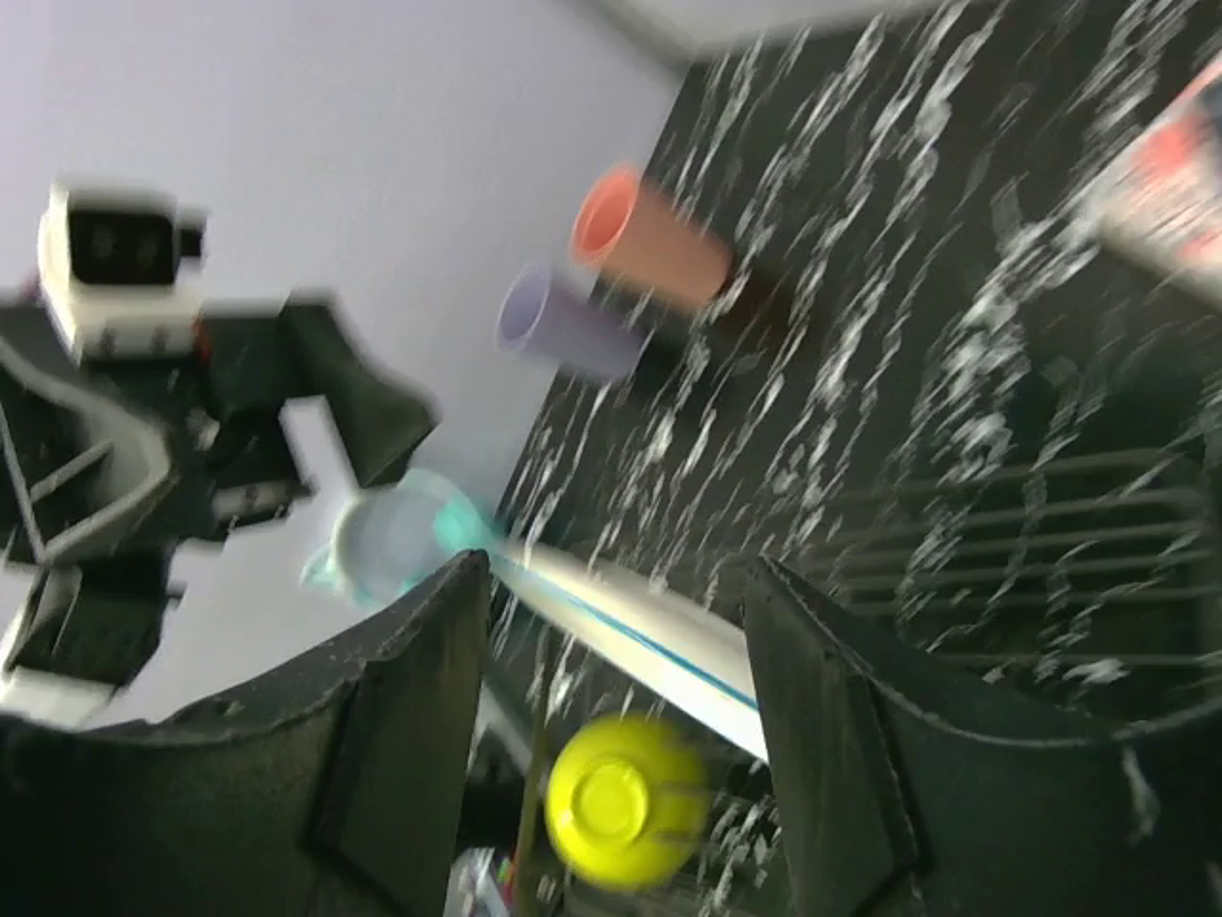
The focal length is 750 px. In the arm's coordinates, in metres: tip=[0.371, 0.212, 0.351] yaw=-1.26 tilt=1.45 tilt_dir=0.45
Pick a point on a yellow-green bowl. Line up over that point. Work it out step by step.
Yellow-green bowl: pixel (625, 810)
Going straight down, the gripper lands at: (1167, 740)
Gap right in the picture: about -0.274 m
Gap up in the picture: about -0.014 m
Picture right, in the arm's axes = (cos(yaw), sin(yaw)) = (cos(-1.26), sin(-1.26)) = (0.306, -0.952)
Picture up, in the arm's axes = (-sin(yaw), cos(yaw)) = (0.952, 0.306)
Move = gap right * picture right + gap up * picture up = -0.274 * (0.306, -0.952) + (-0.014) * (0.952, 0.306) = (-0.097, 0.257) m
Goal = tip + move = (0.371, 0.212) + (-0.097, 0.257) = (0.274, 0.469) m
Distance to move = sqrt((-0.097)^2 + 0.257^2) = 0.275 m
Lined up to begin with (within 0.02 m)? 0.275 >= 0.02, so no
